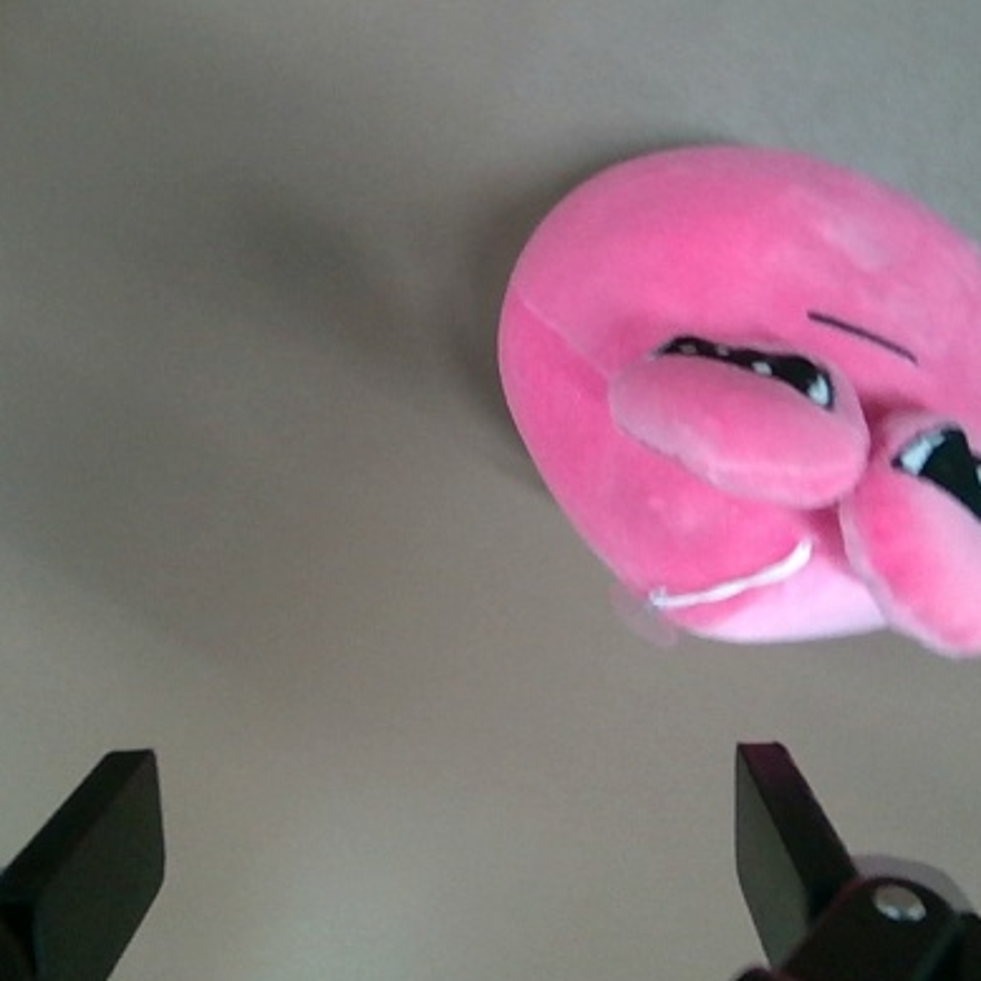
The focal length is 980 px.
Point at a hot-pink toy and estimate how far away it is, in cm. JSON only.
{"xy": [777, 397], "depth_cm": 22.1}
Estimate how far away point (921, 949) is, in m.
0.096
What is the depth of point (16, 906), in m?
0.113
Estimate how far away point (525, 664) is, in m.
0.445
